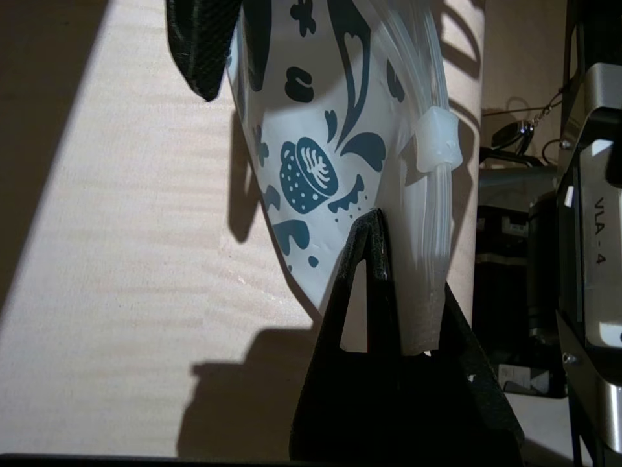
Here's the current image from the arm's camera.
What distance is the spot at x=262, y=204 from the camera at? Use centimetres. 20.2 cm.
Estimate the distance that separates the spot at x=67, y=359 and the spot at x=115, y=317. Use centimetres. 2.4 cm.
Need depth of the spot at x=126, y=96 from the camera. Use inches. 8.3 in.
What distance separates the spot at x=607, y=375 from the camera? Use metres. 0.331 m.
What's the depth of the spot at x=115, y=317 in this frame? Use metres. 0.185 m.
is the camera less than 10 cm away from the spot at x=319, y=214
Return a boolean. False
